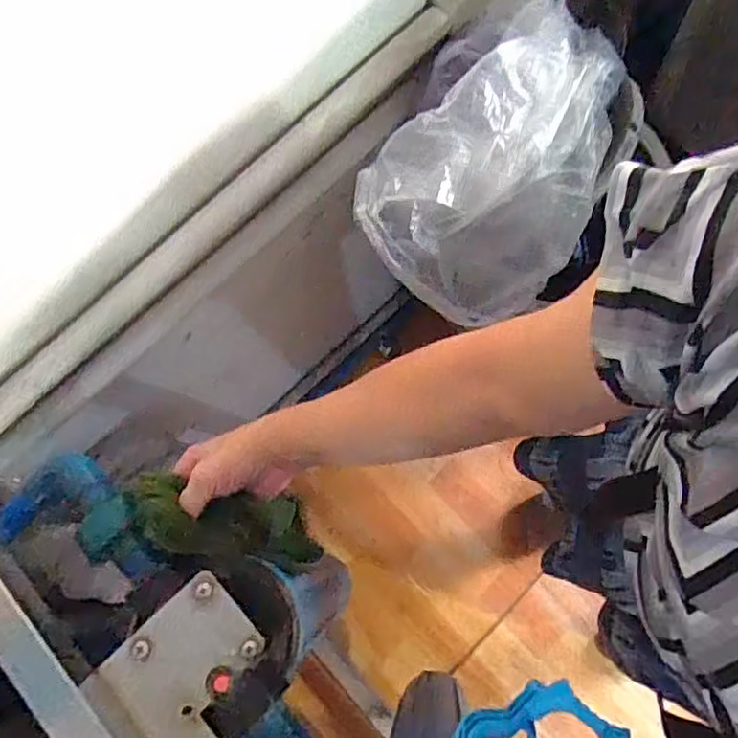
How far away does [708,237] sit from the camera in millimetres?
227

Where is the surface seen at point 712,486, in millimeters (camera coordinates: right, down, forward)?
(148, 50, 266)

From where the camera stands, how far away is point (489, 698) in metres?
1.273

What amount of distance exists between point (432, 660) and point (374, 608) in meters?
0.150

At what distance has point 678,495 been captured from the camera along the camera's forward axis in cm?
30.1

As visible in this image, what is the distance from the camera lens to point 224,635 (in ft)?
1.682

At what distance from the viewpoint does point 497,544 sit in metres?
1.366

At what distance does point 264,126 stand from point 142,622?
1.473 feet

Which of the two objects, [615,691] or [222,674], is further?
[615,691]

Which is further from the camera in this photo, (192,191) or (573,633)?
(573,633)

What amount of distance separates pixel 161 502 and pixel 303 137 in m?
0.388

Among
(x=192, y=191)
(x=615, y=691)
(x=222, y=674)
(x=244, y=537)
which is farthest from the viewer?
(x=615, y=691)

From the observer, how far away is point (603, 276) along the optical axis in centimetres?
28.9

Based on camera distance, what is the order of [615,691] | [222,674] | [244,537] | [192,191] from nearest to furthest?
[222,674], [244,537], [192,191], [615,691]

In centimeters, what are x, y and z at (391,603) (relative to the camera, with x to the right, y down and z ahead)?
(5.1, 46.5, 133.8)

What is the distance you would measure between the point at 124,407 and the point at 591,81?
27.86 inches

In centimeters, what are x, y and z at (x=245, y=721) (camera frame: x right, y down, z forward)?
(-8.6, 25.3, 50.4)

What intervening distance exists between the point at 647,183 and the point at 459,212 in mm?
324

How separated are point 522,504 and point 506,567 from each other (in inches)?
5.13

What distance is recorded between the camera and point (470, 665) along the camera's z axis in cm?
130.5

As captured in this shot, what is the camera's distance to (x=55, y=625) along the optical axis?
51.0cm

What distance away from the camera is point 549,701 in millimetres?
447

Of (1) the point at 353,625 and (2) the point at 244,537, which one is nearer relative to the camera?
(2) the point at 244,537
